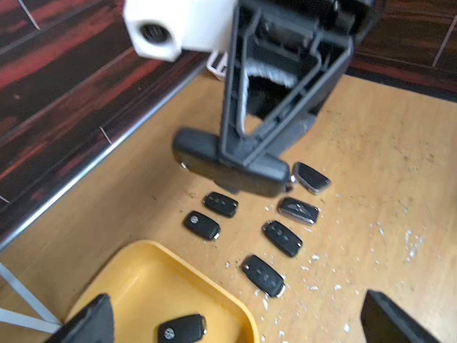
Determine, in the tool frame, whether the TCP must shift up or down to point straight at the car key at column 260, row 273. It's down.
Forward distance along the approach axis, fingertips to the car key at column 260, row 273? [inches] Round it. It's 9in.
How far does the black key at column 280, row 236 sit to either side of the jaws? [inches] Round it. My estimate is 3in to the right.
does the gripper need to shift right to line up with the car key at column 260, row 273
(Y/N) Y
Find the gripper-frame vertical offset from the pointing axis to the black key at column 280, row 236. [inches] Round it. Move the gripper 8in down.
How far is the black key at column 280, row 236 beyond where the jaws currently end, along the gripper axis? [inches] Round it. 11in along the approach axis.
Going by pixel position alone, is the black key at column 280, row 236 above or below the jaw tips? The black key at column 280, row 236 appears above the jaw tips in the frame.
